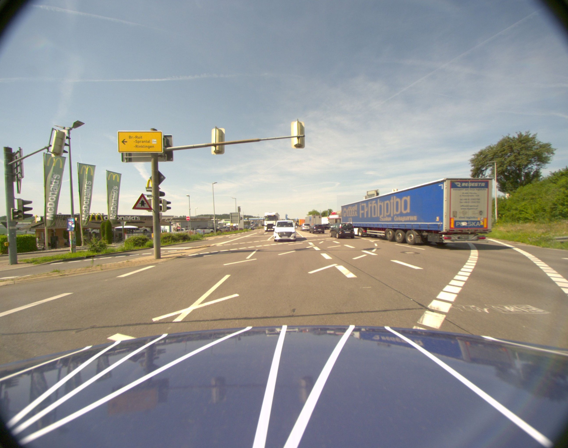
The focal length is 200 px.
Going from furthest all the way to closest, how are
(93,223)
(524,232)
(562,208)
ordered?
(93,223) > (562,208) > (524,232)

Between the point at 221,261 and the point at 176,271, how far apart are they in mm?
2021

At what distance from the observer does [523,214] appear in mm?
22091

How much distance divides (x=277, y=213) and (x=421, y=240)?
32.0 metres

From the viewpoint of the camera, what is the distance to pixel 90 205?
21.6 m

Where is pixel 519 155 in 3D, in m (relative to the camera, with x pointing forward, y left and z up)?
(33.49, -39.26, 11.91)

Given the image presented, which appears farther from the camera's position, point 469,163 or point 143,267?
point 469,163

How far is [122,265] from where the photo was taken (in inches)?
376

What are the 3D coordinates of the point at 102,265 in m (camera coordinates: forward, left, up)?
(9.98, 9.11, -1.94)

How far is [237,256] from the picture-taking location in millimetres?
10708

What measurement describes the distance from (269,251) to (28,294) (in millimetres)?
9061

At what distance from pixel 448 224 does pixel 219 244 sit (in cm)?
1599

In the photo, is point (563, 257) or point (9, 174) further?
point (9, 174)

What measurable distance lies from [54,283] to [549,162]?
58197mm

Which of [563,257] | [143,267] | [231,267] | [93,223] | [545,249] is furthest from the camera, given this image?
[93,223]

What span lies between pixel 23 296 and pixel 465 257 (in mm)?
16266

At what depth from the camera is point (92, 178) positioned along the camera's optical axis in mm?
21826

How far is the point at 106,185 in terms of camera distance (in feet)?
80.6

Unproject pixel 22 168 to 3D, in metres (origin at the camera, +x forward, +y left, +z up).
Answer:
(10.32, 13.58, 3.00)

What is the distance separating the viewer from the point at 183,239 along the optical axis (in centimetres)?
2000

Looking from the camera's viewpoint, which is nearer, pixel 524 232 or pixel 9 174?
pixel 9 174

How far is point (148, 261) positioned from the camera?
10.3m

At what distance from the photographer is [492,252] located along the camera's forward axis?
11.0 metres
